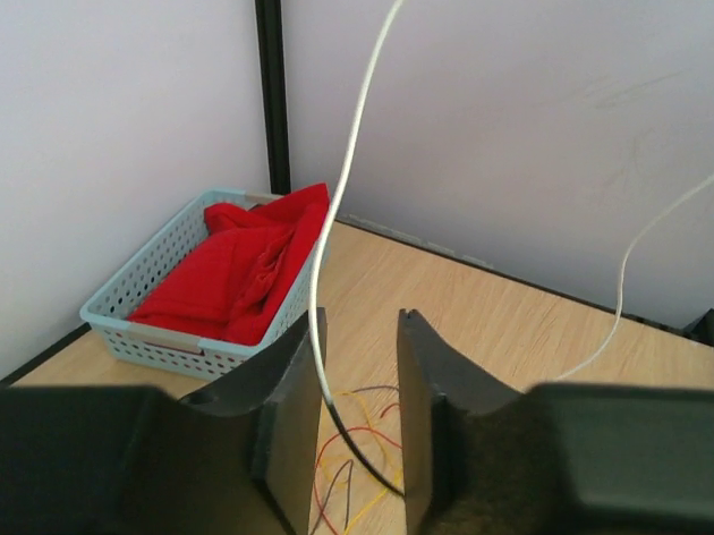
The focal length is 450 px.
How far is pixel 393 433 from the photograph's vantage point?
1.504 feet

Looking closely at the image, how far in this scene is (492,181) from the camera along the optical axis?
2.183 ft

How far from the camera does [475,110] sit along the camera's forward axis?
2.034 feet

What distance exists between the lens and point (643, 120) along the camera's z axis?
529 millimetres

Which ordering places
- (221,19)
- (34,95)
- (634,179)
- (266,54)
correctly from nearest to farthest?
1. (34,95)
2. (634,179)
3. (221,19)
4. (266,54)

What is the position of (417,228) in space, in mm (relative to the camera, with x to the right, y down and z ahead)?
(106, -69, 780)

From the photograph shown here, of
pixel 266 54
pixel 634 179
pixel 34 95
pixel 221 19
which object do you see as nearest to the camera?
pixel 34 95

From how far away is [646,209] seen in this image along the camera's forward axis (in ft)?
1.908

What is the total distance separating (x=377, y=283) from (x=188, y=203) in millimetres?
320

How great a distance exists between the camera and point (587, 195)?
61.0 centimetres

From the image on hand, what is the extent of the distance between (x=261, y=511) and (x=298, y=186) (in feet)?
2.717

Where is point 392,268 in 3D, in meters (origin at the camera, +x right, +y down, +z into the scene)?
(0.054, 0.000, 0.675)

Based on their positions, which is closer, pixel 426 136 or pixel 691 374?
pixel 691 374

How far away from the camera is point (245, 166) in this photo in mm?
779

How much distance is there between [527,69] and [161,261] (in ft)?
1.756

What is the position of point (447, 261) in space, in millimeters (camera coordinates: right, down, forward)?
(139, -10, 691)

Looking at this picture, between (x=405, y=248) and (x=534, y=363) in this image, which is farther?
(x=405, y=248)

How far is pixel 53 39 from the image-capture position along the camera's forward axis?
0.448 meters

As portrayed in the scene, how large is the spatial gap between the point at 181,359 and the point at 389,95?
0.472 m

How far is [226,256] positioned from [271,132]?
1.020 feet

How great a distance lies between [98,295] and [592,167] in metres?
0.628

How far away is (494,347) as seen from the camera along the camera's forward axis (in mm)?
555
